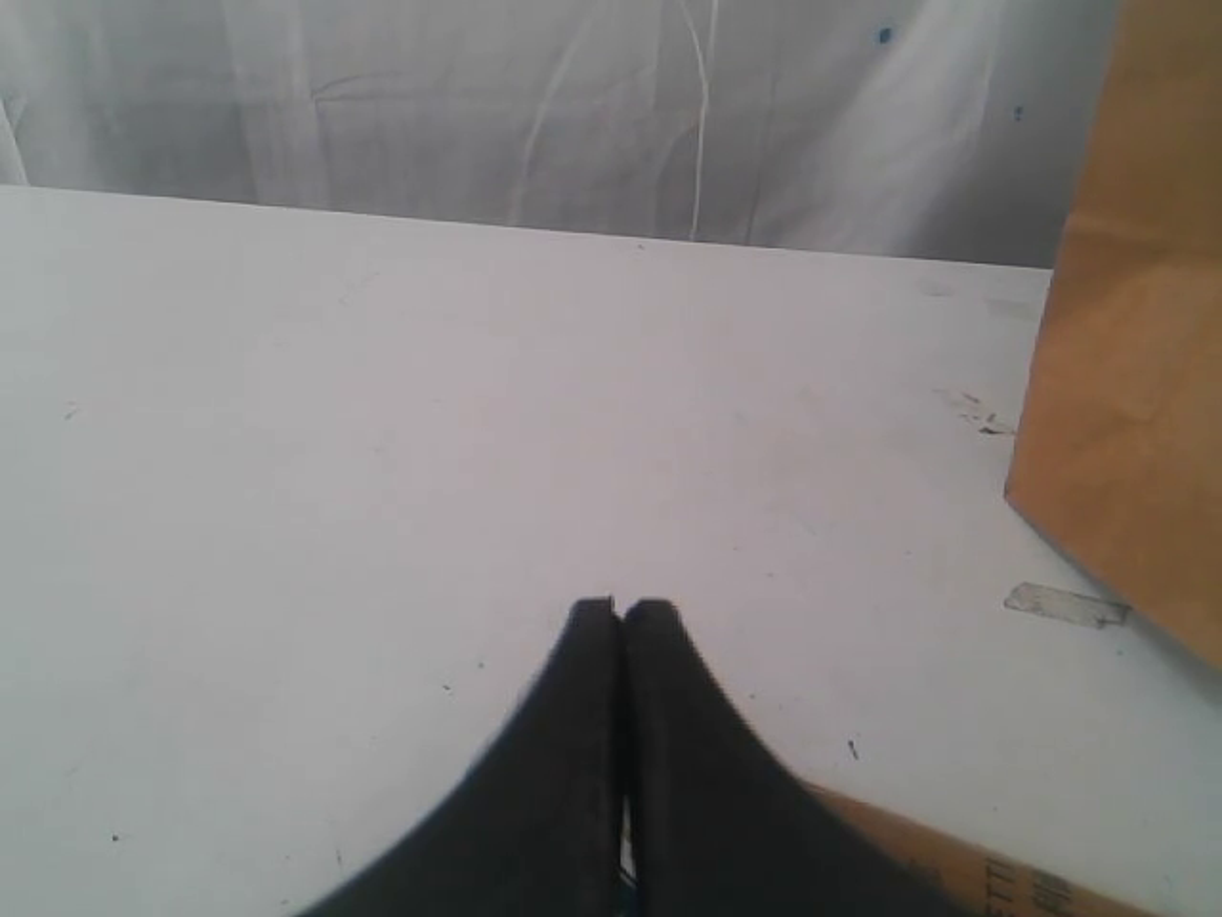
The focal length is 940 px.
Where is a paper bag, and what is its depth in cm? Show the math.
Pixel: (1117, 449)
Edge pixels: (1114, 50), (1114, 589)
Apparent size = 589 - 50 = 539 px
Real size ≈ 22.2 cm
Distance from the camera = focal length · real size / apparent size = 940 · 22.2 / 539 = 38.7 cm
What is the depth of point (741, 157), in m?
0.785
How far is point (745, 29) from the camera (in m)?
0.732
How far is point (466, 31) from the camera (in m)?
0.734
